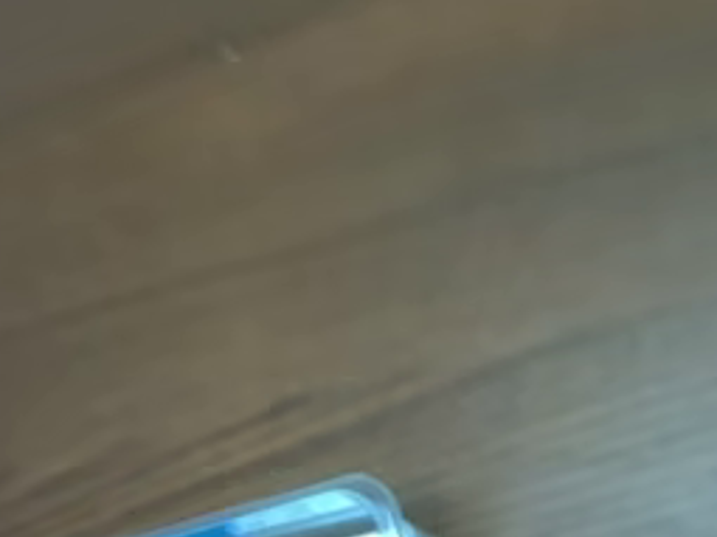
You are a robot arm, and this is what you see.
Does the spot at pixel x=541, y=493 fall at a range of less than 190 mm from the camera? No.
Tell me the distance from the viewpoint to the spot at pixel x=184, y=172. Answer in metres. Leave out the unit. 0.600
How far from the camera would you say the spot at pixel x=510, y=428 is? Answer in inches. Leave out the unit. 17.4
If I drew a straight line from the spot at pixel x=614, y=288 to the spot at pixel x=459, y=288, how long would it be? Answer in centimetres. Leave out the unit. 8.3
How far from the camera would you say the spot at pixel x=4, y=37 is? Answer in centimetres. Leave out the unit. 62.4
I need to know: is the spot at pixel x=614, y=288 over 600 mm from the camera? No.
